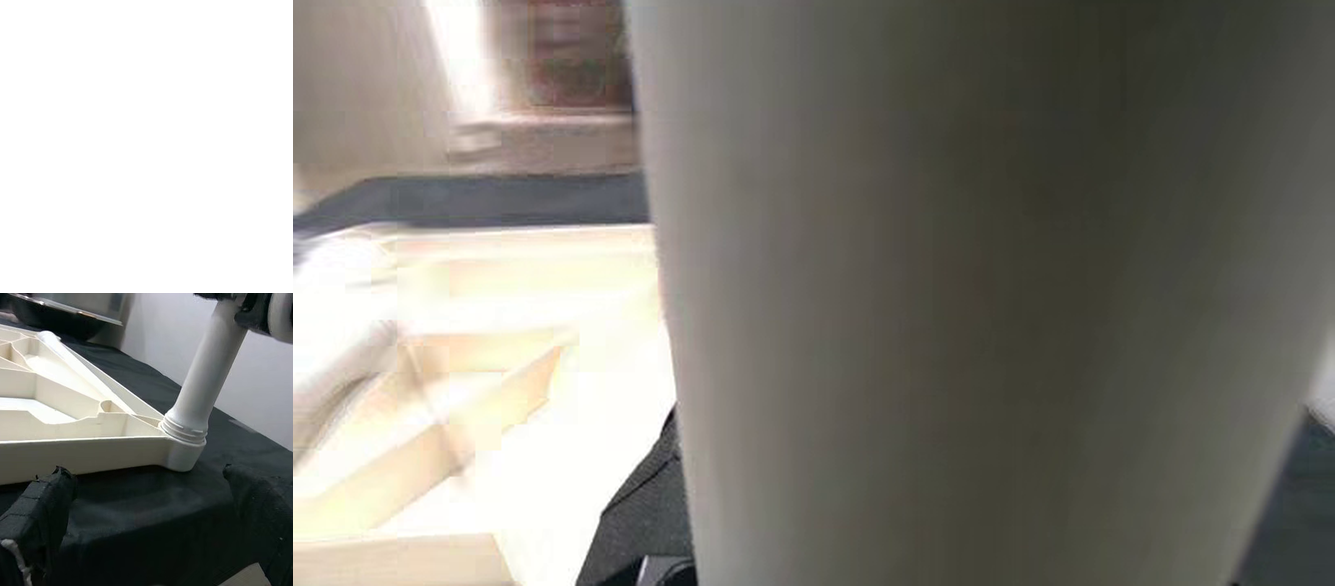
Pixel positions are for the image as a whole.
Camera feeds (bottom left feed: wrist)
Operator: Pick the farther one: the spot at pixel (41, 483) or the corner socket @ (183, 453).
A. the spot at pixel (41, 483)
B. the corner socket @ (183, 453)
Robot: B
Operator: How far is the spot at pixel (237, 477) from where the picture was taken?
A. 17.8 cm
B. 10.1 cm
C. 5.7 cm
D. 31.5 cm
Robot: B
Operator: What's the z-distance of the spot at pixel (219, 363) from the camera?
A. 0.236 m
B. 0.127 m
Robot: A
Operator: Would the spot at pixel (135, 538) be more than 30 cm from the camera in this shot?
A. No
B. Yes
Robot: A
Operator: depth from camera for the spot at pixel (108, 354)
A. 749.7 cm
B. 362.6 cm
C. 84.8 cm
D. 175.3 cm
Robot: C
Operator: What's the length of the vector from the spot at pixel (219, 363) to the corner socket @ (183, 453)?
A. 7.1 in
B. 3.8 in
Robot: B
